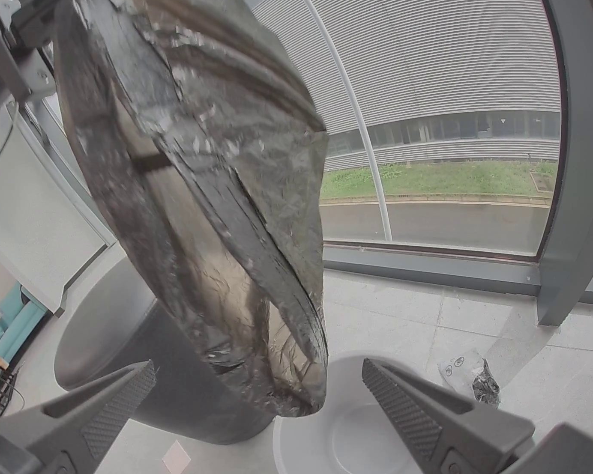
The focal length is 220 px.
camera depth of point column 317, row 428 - 32.0 centimeters
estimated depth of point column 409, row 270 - 59.3 centimeters
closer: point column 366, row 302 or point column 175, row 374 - Point column 175, row 374
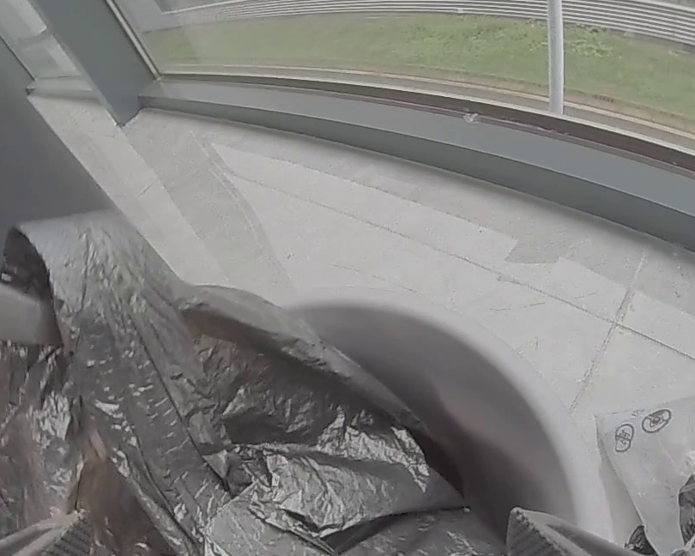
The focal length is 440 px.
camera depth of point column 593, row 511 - 12.2 centimeters
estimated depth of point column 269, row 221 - 62.7 centimeters
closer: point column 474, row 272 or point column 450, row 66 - Point column 474, row 272
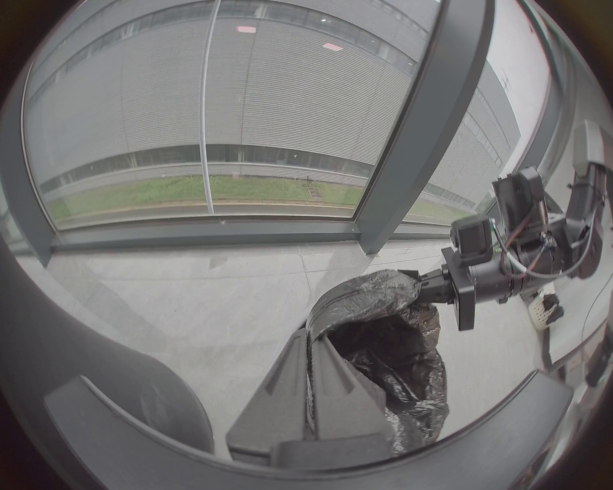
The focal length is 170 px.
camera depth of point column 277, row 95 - 29.9 centimeters
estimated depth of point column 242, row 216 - 53.0 centimeters
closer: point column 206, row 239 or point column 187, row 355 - Point column 187, row 355
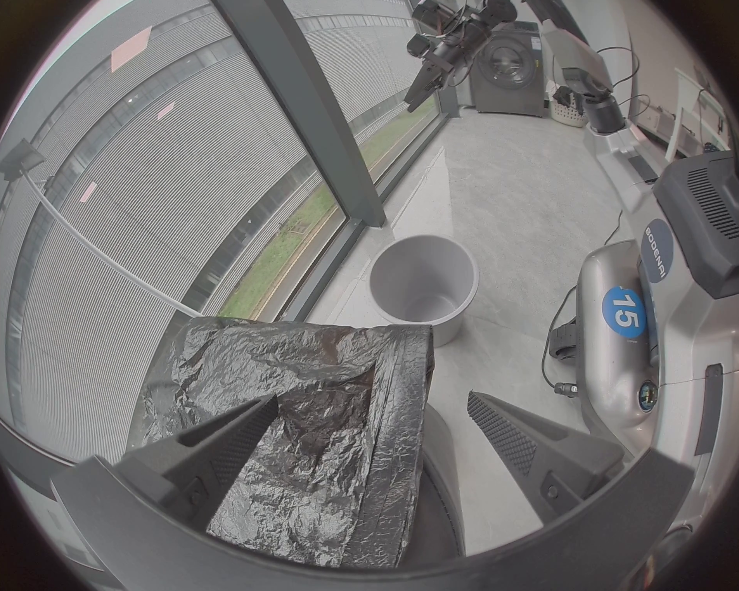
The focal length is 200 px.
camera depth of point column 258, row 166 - 49.2 centimeters
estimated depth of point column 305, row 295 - 73.7 centimeters
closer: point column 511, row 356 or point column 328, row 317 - Point column 511, row 356
